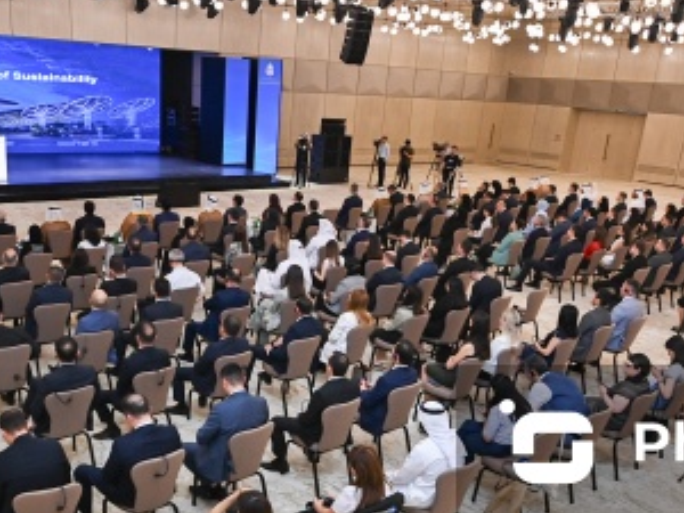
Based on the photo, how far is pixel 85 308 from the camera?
8.36m

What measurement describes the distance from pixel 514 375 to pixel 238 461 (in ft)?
8.38

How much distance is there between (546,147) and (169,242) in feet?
68.0

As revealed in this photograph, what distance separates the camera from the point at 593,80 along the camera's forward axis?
1050 inches

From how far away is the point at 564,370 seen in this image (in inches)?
279

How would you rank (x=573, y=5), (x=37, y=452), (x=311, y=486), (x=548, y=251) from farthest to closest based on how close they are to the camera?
(x=573, y=5) > (x=548, y=251) > (x=311, y=486) > (x=37, y=452)

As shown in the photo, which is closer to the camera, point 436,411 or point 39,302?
point 436,411

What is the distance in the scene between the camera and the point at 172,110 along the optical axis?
2269 cm

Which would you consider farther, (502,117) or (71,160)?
(502,117)

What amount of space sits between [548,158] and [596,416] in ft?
79.3

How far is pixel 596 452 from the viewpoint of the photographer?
621cm

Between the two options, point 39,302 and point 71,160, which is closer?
point 39,302

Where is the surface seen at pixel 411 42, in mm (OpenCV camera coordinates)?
(2563, -7678, 25498)

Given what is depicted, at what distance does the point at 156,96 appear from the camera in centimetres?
2203

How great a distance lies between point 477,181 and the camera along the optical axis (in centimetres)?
2418

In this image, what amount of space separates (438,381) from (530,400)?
123cm

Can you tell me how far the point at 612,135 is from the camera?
26792mm

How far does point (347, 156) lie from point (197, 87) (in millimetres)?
5260

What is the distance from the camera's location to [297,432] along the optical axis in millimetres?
5364

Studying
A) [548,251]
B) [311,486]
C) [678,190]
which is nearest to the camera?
[311,486]

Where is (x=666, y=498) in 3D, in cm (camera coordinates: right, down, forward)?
(268, 199, 553)

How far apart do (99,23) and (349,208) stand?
10.9 metres

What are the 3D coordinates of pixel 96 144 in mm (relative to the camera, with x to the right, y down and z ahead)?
(-6964, -3184, 21082)
